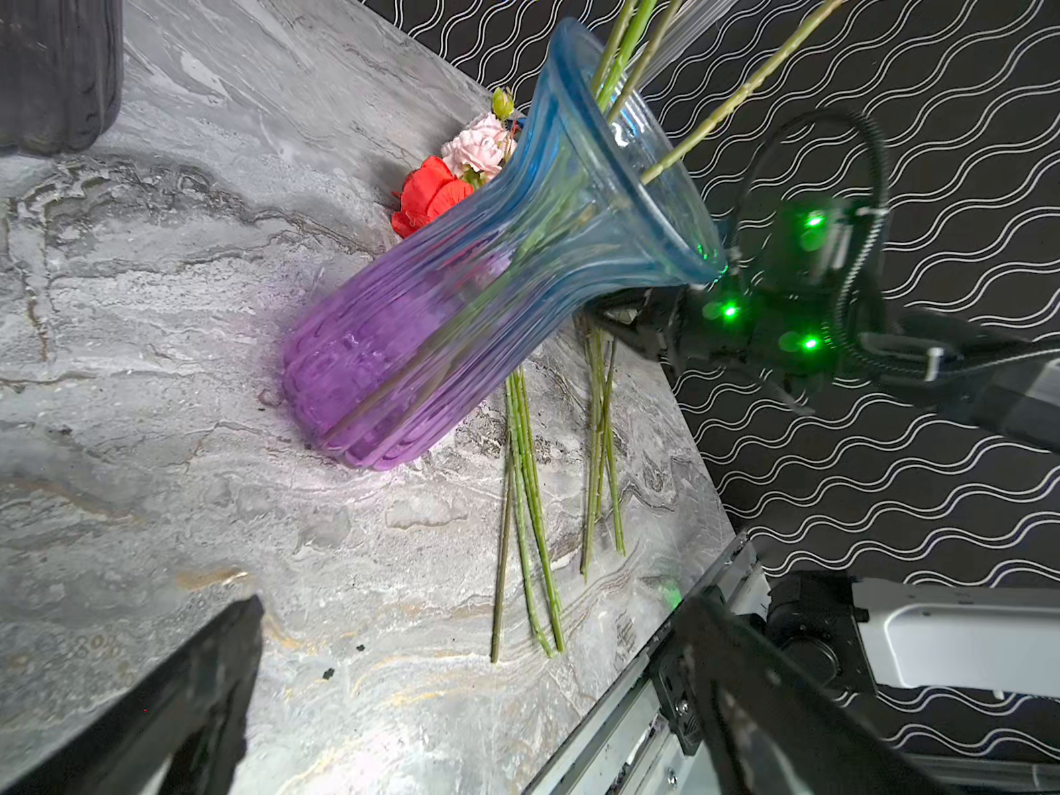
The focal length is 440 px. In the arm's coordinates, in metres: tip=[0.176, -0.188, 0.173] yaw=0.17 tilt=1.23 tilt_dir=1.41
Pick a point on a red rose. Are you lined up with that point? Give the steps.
Red rose: pixel (435, 191)
Spot straight below the gripper: (227, 676)
Offset right in the picture ≈ 0.052 m
Offset up in the picture ≈ 0.330 m
Picture right, in the arm's axes = (cos(yaw), sin(yaw)) = (cos(0.17), sin(0.17)) = (0.986, 0.169)
Picture up, in the arm's axes = (-sin(yaw), cos(yaw)) = (-0.169, 0.986)
Move = offset right * picture right + offset up * picture up = 0.052 * (0.986, 0.169) + 0.330 * (-0.169, 0.986) = (-0.004, 0.334) m
Goal = tip + move = (0.176, -0.188) + (-0.004, 0.334) = (0.172, 0.146) m
Distance to move = sqrt((-0.004)^2 + 0.334^2) = 0.334 m
Lined up (within 0.02 m)? 0.334 >= 0.02, so no
